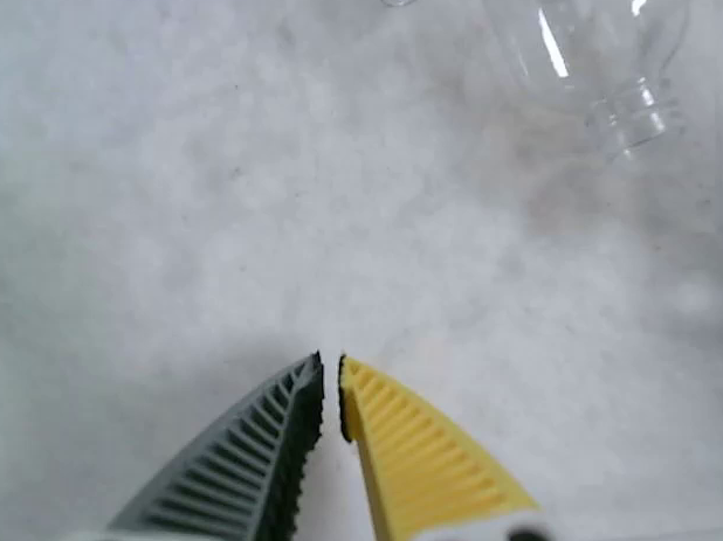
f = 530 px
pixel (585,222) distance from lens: 0.153 meters
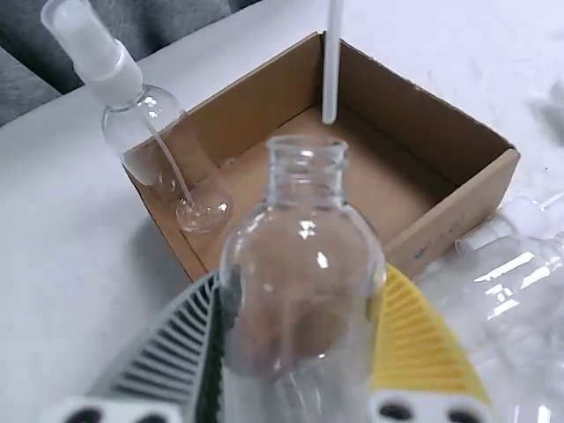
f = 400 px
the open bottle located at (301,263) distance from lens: 0.093 meters
